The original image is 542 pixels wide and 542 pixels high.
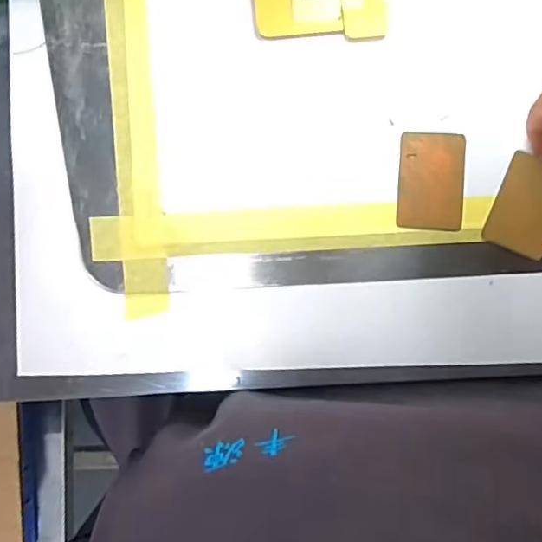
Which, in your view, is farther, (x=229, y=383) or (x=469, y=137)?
(x=229, y=383)

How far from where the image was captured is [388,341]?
1.008ft

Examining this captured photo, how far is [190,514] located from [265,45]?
0.222 metres

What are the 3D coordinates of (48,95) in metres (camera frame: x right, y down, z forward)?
(-0.121, -0.097, 0.298)

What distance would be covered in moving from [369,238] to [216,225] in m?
0.085

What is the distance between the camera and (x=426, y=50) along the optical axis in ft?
0.915

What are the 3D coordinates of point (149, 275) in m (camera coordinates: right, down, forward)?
(-0.066, 0.001, 0.307)

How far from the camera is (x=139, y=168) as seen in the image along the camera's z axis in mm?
299

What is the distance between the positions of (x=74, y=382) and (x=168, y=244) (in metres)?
0.091

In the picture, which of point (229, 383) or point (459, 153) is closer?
point (459, 153)

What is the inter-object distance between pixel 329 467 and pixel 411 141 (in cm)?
16.5

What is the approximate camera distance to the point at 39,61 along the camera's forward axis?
29.6 cm

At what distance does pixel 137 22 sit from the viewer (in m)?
0.287

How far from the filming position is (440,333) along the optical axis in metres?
0.301

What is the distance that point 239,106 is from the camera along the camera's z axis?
29.1 centimetres

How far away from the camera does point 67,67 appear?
11.54 inches

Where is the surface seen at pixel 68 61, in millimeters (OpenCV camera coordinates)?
(-110, -115, 293)

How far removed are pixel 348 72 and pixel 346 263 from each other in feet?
0.421

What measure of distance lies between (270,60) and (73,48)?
0.353 ft

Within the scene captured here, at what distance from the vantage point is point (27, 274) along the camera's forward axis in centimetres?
31.2
